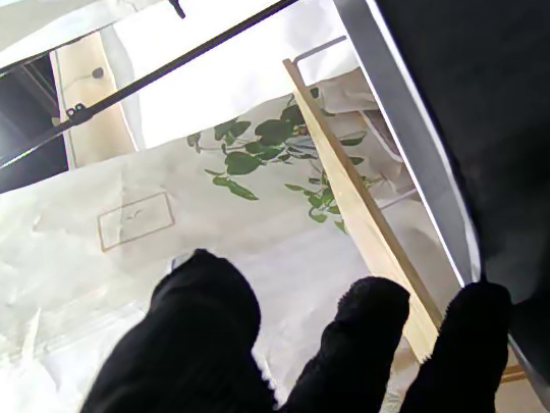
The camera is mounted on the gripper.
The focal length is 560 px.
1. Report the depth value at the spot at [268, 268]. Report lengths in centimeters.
94.2 centimeters
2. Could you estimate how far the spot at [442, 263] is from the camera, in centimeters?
89.6 centimeters
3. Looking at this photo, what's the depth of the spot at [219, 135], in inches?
45.8 inches
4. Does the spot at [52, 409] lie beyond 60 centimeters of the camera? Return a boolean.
true
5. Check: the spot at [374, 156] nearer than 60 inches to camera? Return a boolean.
true
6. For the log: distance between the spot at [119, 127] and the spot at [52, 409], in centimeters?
191.8 centimeters
